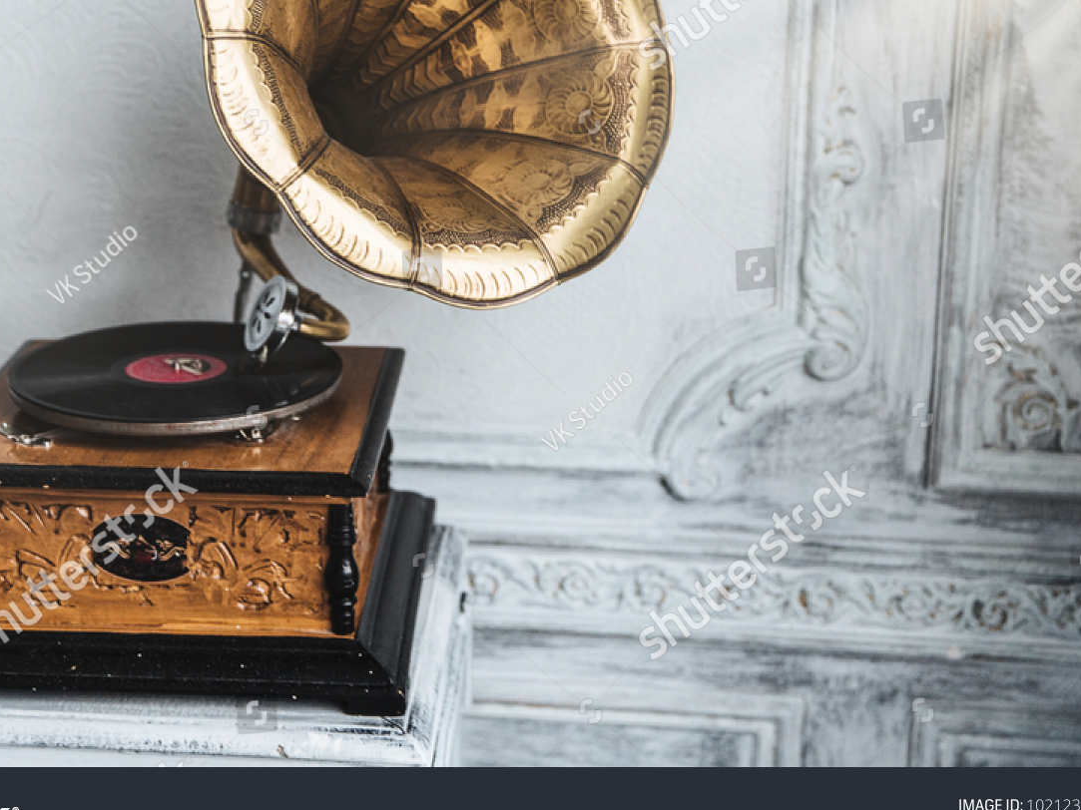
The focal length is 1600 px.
I need to know which of the wooden gramophone base and pixel [24, 189] is farther from the camera. Pixel [24, 189]
So how far away from us is the white painted pedestal in this picture? (Unit: inches) 45.7 in
How far is the horn bell at [434, 47] away from the wooden gramophone base at [198, 654]? (Unit: inches) 20.2 in
I'm wondering how far pixel [174, 564] is from the white painted pedestal at [193, 716]. (Unit: inches) 4.4 in
